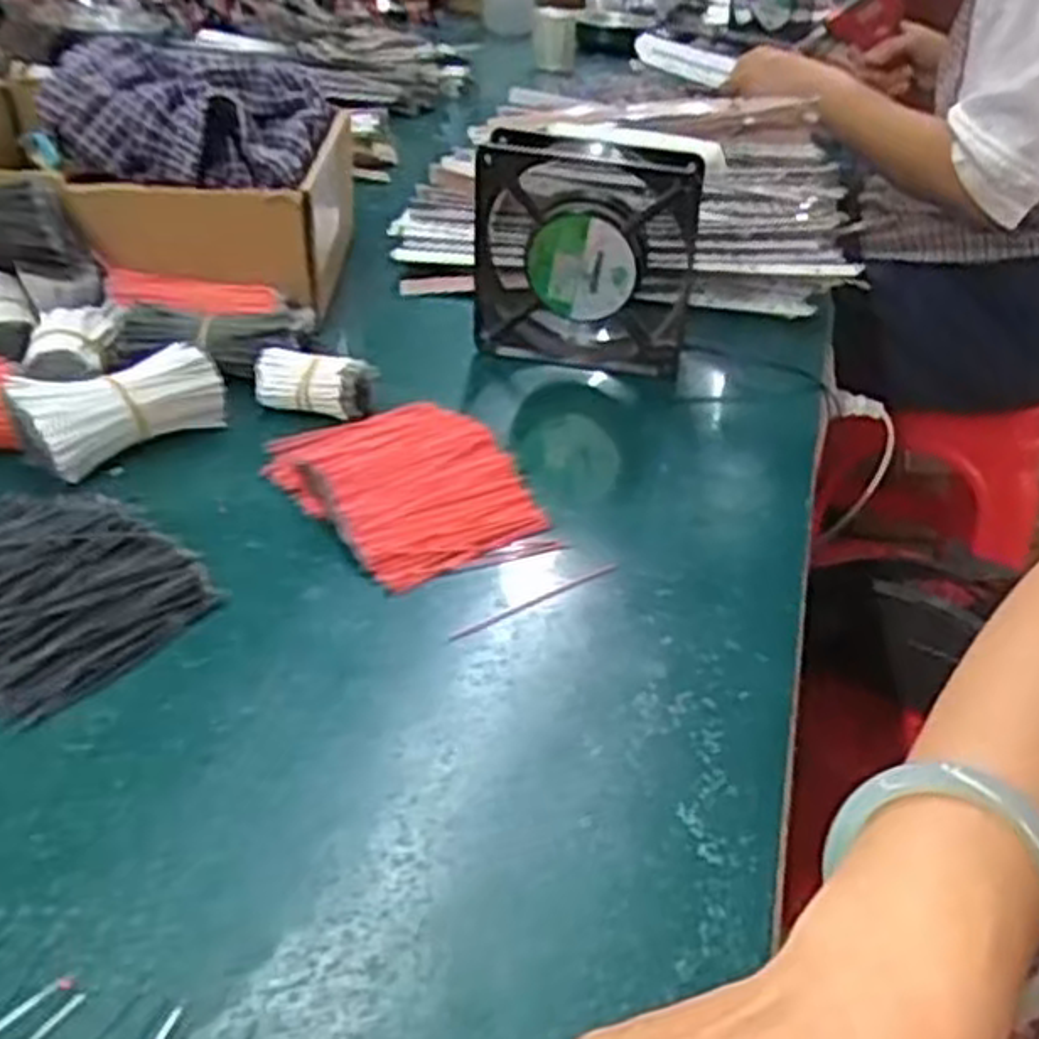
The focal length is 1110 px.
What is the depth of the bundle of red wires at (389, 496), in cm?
50.3
